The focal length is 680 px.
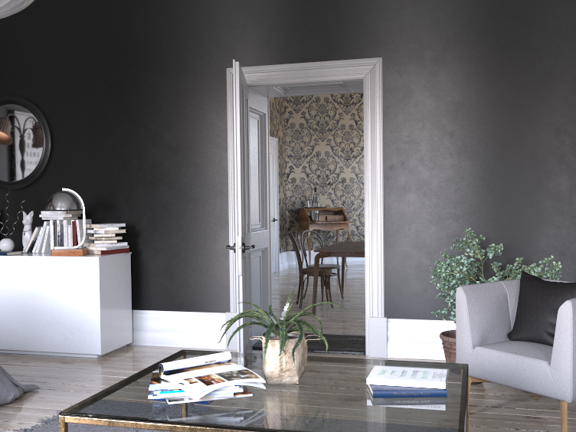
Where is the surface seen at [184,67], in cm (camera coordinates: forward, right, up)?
(622, -95, 136)

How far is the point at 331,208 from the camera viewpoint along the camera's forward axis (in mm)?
13472

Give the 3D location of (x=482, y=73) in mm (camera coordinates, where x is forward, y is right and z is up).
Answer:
(5523, 1580, 1151)

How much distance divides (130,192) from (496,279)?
3.44 m

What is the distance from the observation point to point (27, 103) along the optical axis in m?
6.61

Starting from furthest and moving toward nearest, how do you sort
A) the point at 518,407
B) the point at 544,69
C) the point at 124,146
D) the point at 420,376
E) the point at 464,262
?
the point at 124,146 > the point at 544,69 > the point at 464,262 > the point at 518,407 > the point at 420,376

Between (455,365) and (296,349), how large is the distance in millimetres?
802

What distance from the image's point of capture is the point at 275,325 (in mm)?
2747

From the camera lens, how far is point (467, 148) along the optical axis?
557cm

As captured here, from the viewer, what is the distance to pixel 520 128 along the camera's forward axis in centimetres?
546

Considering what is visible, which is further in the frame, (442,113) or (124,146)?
(124,146)

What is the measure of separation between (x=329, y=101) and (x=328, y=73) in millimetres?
8184

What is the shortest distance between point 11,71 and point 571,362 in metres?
5.70

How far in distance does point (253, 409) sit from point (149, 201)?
13.5ft

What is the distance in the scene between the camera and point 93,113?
648cm

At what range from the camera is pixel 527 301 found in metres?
4.12

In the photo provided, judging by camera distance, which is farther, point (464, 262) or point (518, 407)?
point (464, 262)

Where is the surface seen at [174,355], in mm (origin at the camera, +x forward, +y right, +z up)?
(3413, -573, -701)

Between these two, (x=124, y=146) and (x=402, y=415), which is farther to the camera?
(x=124, y=146)

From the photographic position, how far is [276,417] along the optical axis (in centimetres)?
240

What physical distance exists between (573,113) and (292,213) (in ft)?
28.5

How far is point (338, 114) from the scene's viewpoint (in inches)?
552

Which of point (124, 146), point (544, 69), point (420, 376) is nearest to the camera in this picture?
point (420, 376)
